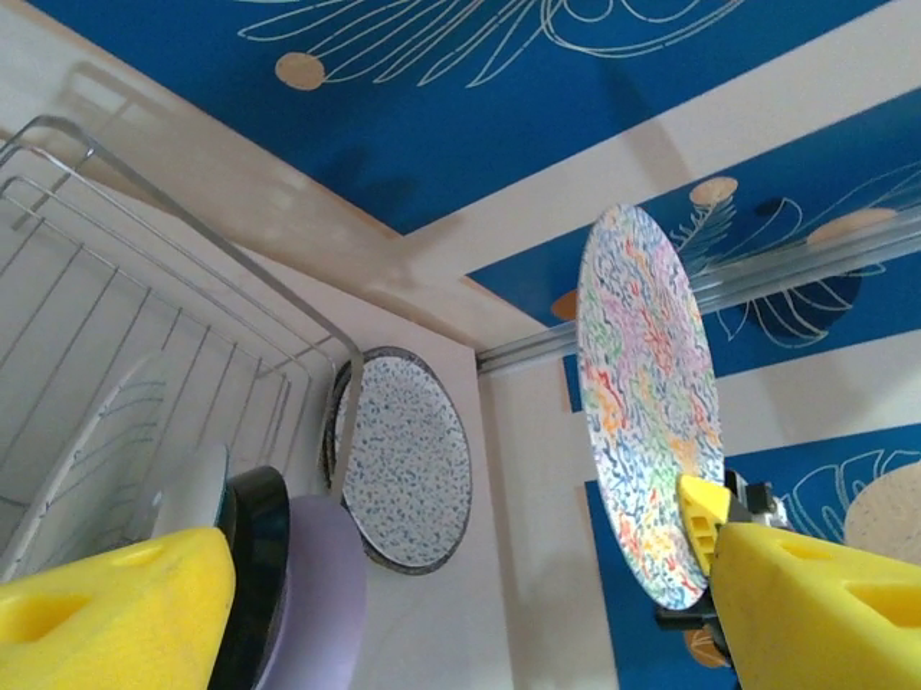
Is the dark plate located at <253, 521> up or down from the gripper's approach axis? Down
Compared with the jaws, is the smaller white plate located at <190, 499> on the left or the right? Left
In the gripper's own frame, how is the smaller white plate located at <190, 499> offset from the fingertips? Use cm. Left 14.2 cm, down 12.5 cm, forward 15.6 cm
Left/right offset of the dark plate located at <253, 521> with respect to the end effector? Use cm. Left 11.9 cm
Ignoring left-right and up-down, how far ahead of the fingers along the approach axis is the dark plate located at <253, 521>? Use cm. About 17.2 cm
